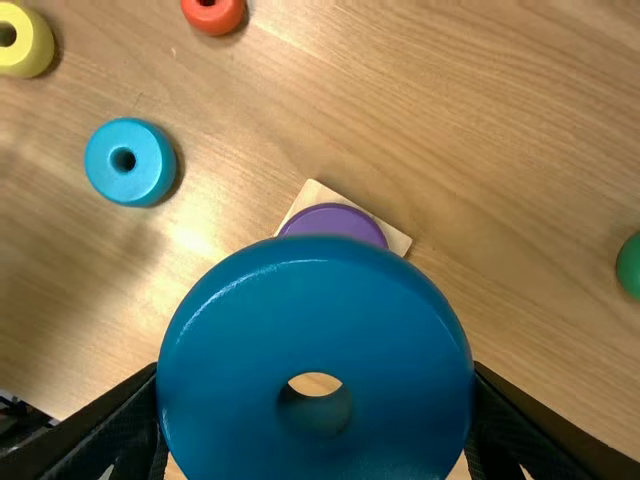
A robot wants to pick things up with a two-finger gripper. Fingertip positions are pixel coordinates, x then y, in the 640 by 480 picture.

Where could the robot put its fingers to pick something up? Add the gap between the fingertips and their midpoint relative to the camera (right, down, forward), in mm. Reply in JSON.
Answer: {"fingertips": [[126, 219], [148, 107]], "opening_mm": 83, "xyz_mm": [-129, -57, 282]}

